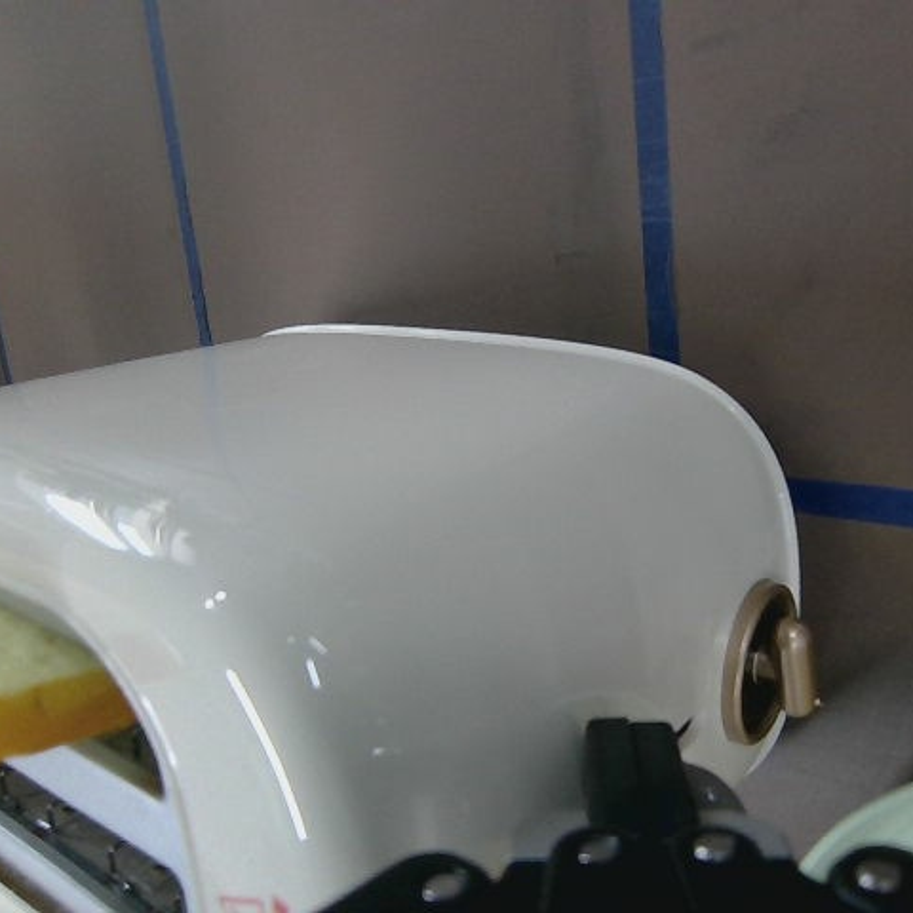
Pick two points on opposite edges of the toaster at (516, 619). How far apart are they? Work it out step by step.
Actual span ≈ 15.8 cm
Edge pixels: (33, 619), (794, 619)
Span in the image = 794 - 33 = 761 px
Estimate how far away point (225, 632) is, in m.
0.126
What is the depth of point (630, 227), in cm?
25.3
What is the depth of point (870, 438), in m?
0.225
